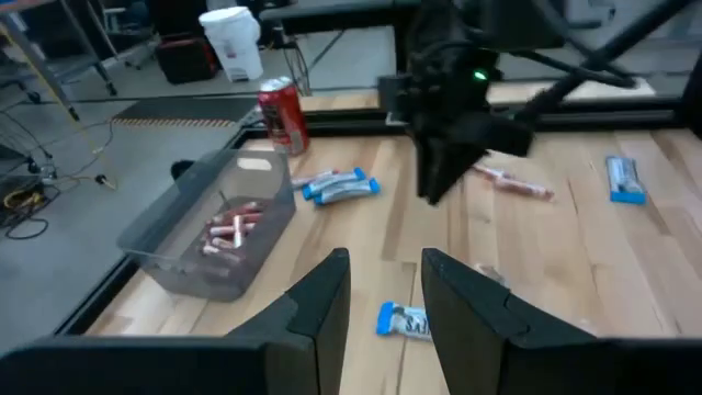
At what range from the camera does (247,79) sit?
3543 millimetres

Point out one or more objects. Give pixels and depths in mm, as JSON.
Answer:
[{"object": "bar", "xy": [406, 322], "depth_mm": 335}]

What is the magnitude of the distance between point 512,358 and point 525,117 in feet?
1.906

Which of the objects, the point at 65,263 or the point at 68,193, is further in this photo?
the point at 68,193

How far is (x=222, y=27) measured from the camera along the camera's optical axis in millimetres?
3197

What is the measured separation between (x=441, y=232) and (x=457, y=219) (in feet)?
0.095

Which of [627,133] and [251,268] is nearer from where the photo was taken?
[251,268]

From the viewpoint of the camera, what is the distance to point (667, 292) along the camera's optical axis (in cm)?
32.7

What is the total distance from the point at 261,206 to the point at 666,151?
1.839 feet

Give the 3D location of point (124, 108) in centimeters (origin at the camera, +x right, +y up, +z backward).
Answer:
(-229.7, 92.6, -352.1)

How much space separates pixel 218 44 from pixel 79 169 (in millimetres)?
1612

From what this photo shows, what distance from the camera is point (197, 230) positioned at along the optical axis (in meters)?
0.496

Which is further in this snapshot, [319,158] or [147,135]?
[147,135]

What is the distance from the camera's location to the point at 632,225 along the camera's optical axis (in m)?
0.392

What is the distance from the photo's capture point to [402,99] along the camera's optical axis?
0.319 metres

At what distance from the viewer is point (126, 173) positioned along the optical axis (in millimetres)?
2497

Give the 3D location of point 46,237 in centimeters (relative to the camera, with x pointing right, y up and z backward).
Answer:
(-179.1, -21.4, -204.7)

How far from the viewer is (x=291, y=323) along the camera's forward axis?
6.2 cm
